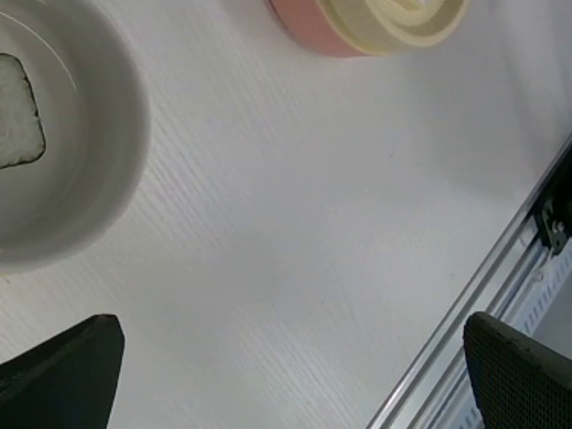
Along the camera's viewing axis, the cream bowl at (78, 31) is 0.236 m out.
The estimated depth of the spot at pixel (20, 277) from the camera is 0.268 m.
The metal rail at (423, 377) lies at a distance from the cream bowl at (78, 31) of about 0.381 m.
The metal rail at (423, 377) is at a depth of 0.489 m.
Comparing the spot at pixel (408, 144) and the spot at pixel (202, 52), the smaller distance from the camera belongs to the spot at pixel (202, 52).
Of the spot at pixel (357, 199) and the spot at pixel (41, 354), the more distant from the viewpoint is the spot at pixel (357, 199).
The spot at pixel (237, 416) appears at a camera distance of 0.360 m.
